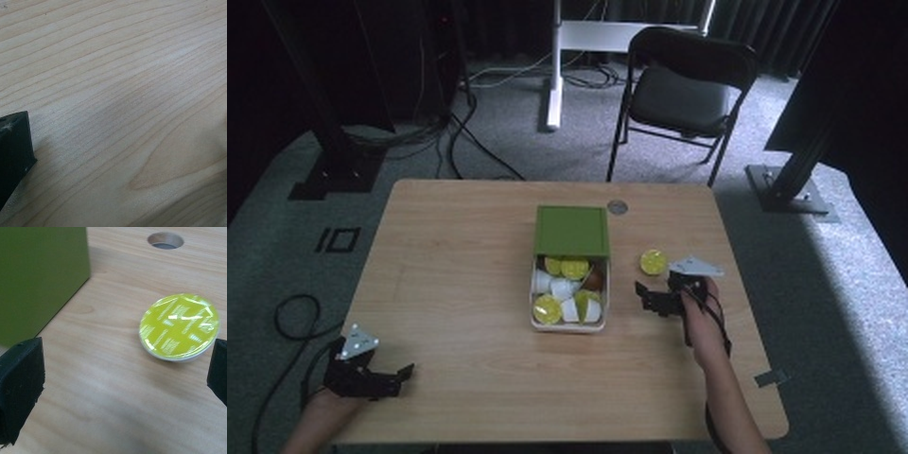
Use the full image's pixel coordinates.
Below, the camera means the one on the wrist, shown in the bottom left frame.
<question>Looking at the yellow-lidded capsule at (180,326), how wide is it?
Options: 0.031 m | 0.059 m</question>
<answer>0.059 m</answer>
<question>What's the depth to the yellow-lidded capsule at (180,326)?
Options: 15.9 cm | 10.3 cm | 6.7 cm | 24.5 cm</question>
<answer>15.9 cm</answer>
